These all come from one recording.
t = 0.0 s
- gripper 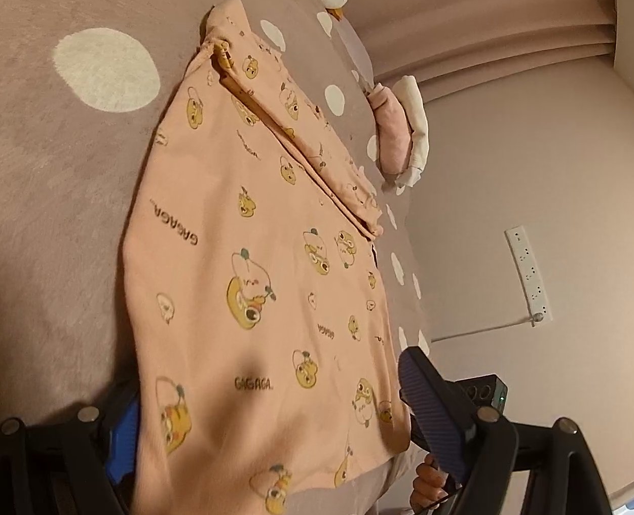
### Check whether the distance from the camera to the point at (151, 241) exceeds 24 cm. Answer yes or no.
no

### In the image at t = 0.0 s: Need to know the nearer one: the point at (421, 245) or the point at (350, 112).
the point at (350, 112)

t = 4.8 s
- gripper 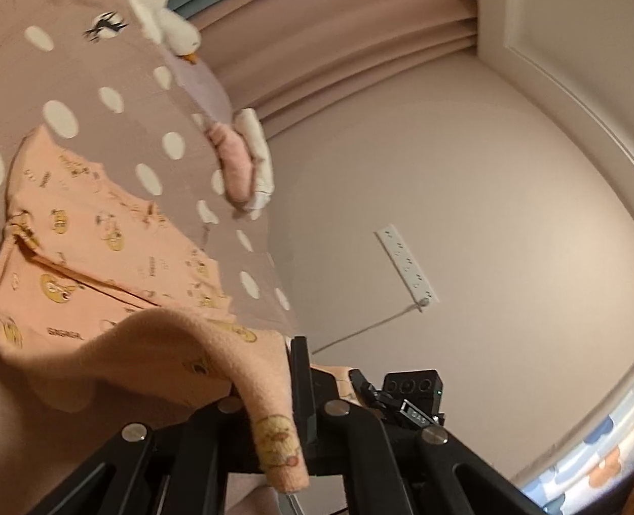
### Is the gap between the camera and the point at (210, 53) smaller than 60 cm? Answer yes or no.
no

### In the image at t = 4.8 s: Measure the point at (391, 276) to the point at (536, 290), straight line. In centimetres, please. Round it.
approximately 68 cm

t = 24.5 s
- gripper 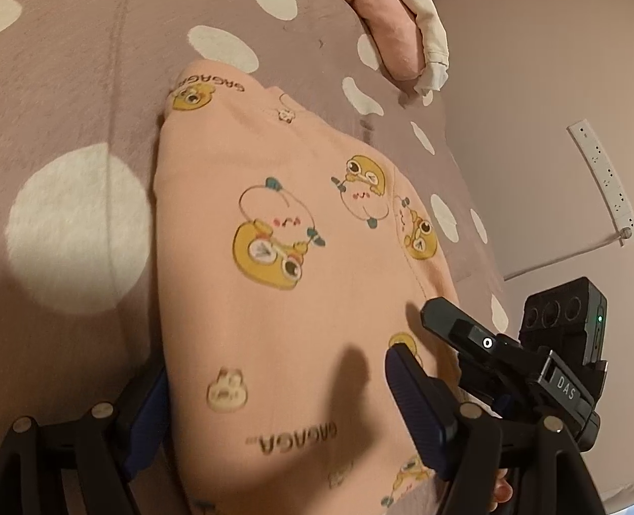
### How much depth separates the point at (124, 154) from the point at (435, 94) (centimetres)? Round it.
approximately 51 cm

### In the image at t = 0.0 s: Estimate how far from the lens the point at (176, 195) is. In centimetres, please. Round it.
approximately 13 cm

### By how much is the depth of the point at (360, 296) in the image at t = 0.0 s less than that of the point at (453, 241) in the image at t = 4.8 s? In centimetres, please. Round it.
94 cm

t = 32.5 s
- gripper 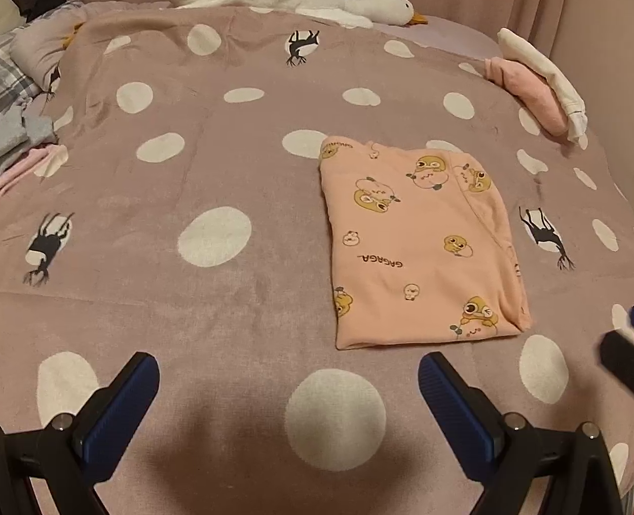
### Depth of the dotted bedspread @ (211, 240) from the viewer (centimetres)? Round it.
approximately 26 cm

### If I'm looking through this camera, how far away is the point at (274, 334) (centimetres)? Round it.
approximately 21 cm

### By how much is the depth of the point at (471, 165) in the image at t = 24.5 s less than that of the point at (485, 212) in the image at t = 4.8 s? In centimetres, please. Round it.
35 cm

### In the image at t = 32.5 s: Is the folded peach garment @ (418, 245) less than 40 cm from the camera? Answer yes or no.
yes

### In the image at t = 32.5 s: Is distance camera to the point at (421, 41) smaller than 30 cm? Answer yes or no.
no

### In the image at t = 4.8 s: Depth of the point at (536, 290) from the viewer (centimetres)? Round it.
approximately 111 cm

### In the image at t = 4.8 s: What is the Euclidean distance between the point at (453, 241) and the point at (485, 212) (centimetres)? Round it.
approximately 23 cm

